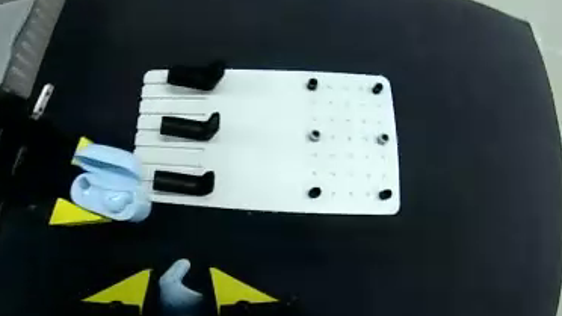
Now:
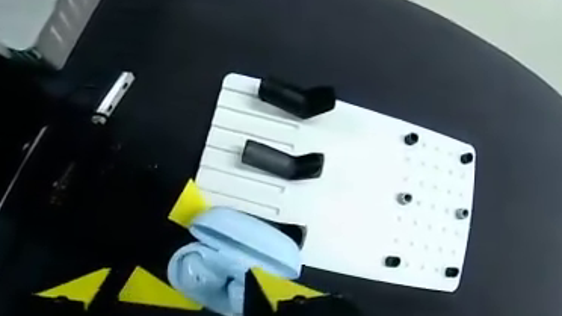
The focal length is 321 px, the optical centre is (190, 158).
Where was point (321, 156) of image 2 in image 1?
[218, 115]
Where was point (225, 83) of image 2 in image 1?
[145, 79]
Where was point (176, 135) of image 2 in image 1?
[115, 127]
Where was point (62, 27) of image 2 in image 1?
[22, 66]
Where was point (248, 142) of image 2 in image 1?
[164, 118]
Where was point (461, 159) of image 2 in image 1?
[373, 91]
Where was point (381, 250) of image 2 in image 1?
[301, 184]
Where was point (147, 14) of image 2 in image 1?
[84, 40]
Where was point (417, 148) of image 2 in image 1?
[322, 91]
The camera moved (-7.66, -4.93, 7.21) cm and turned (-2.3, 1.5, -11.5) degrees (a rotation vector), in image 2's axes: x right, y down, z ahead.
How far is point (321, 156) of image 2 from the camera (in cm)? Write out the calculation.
Same point in image 1: (218, 115)
Lens distortion: too large to triangulate
Depth by eye ≈ 23.8 cm
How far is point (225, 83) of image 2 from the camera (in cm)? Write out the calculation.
Same point in image 1: (145, 79)
Lens distortion: small
Without the rotation = (145, 79) rotated by (2.3, -1.5, 11.5) degrees = (154, 57)
Disparity in x = 154 − 225 = -71 px
Pixels from centre = 154 − 190 = -36 px
Depth = (focal length × move right − pixels from centre × move ahead) ÷ disparity = (321 × (-7.66) − (-36) × 7.21) ÷ (-71) = (-2458.86 − (-259.56)) ÷ (-71) = -2199.3 ÷ (-71) = 31.0 cm
